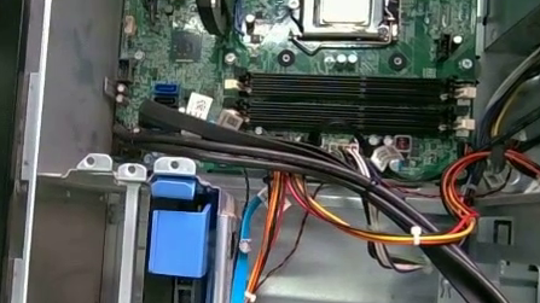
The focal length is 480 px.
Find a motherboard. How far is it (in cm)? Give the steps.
Location: (311, 22)
Edge pixels: (122, 30), (475, 42)
Size in the image = sqrt((475 - 122)**2 + (42 - 30)**2) = 353 px
Physical size ~ 24.2 cm
Distance = focal length * physical size / size in the image = 480 * 24.2 / 353 = 32.9 cm
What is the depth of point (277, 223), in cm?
27.3
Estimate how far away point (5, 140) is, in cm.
18.8
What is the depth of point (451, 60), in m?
0.316
